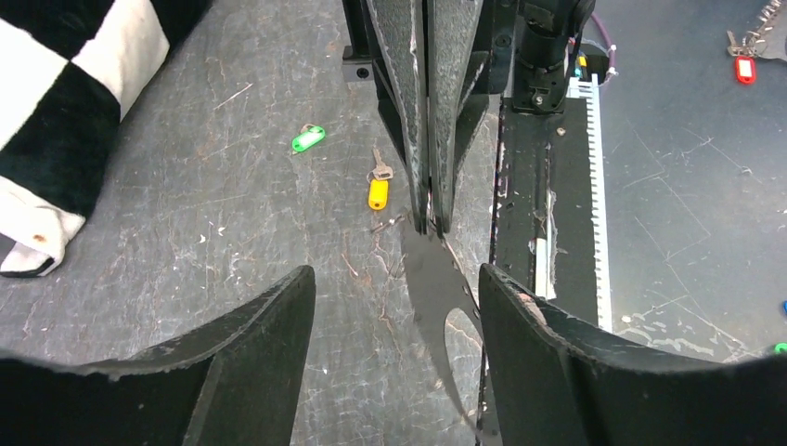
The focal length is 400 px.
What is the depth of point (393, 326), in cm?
43.6
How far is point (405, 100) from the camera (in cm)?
13.4
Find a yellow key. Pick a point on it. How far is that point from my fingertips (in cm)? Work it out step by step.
Where the fingertips would meet: at (394, 274), depth ≈ 14.9 cm
Yellow key: at (378, 185), depth ≈ 50.7 cm
Forward = object depth - fingertip depth = 50.7 - 14.9 = 35.8 cm
Right of the fingertips ≈ -2.5 cm
Down from the fingertips ≈ -6.8 cm
Total distance = sqrt(forward^2 + right^2 + down^2) = sqrt(35.8^2 + (-2.5)^2 + (-6.8)^2) = 36.5 cm
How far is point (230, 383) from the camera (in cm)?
7.4
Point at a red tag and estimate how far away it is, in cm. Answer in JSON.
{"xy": [744, 62], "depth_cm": 55.6}
